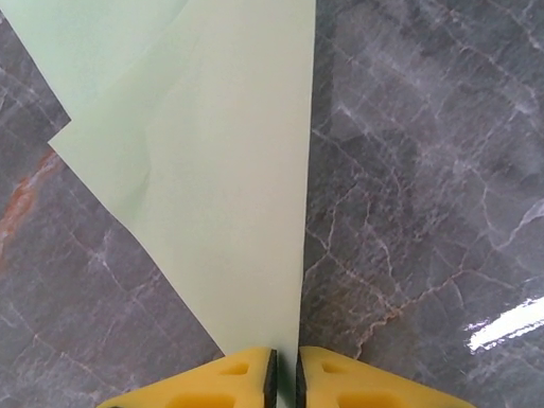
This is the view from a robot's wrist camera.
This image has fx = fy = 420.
distance the spot at [490, 265] to the paper at [221, 169]	6.2 centimeters
the paper at [221, 169] z distance from camera	9.5 centimeters
3D dist the spot at [18, 276] to the spot at [2, 36]	5.9 centimeters
est. distance the spot at [256, 125] to the spot at [383, 176]	3.0 centimeters
the spot at [2, 36] camera range	10.3 centimeters
distance between the spot at [158, 278] and the spot at [40, 113]	4.9 centimeters
the spot at [256, 125] z distance from camera	9.3 centimeters
